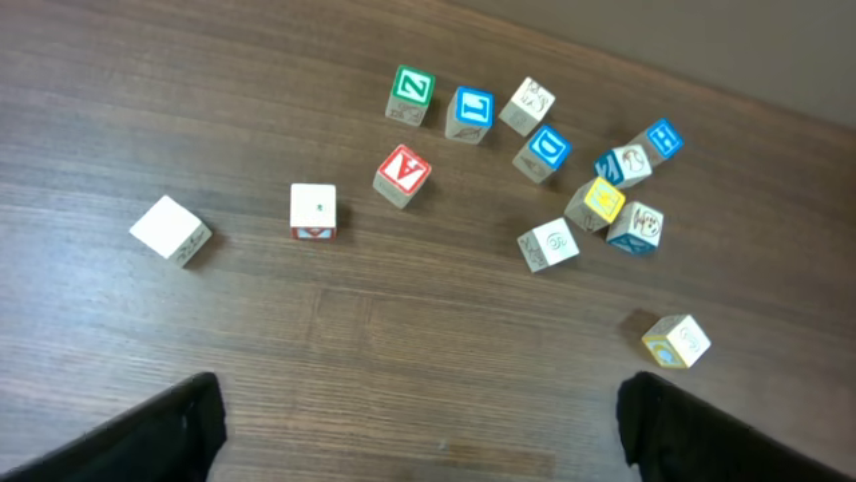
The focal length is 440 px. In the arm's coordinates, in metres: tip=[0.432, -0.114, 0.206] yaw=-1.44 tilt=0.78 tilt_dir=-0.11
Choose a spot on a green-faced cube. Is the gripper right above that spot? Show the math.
Green-faced cube: pixel (412, 94)
Going straight down, the gripper lands at: (355, 381)
Offset right in the picture ≈ 0.030 m
Offset up in the picture ≈ 0.209 m
Picture right, in the arm's axes = (cos(yaw), sin(yaw)) = (cos(-1.44), sin(-1.44)) = (0.130, -0.991)
Picture up, in the arm's axes = (-sin(yaw), cos(yaw)) = (0.991, 0.130)
Move = offset right · picture right + offset up · picture up = 0.030 · (0.130, -0.991) + 0.209 · (0.991, 0.130) = (0.211, -0.003) m
Goal = tip + move = (0.432, -0.114) + (0.211, -0.003) = (0.643, -0.117) m
Length of the move = √(0.211² + (-0.003)²) = 0.211 m
Lined up (within 0.02 m)? 0.211 ≥ 0.02, so no
